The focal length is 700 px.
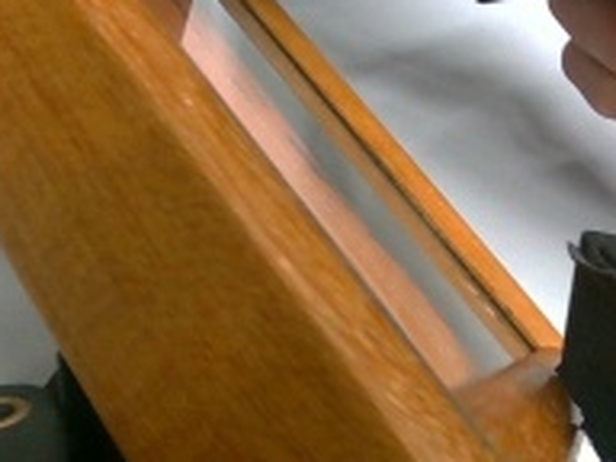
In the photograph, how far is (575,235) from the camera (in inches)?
8.05

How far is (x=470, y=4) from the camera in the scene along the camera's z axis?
0.267 meters

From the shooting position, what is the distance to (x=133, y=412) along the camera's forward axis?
0.060 meters

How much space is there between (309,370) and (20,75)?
0.122ft

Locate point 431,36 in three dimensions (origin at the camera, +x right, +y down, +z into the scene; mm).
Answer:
(43, -67, 243)

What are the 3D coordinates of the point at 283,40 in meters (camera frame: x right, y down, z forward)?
(-0.005, -0.041, 0.151)

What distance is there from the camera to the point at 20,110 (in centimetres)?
6.4

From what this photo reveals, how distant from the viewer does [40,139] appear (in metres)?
0.064

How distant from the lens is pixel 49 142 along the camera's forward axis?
0.208ft

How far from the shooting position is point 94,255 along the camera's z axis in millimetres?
62

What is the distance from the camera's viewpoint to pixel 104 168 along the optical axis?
6.2 centimetres

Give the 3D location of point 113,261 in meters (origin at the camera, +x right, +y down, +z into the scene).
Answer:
(-0.017, 0.003, 0.061)

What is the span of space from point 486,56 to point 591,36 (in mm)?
82

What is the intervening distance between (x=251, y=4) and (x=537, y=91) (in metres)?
0.132

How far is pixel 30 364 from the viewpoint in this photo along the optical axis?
0.128 metres

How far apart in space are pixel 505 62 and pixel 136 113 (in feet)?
0.703

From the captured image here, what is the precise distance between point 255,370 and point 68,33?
34mm
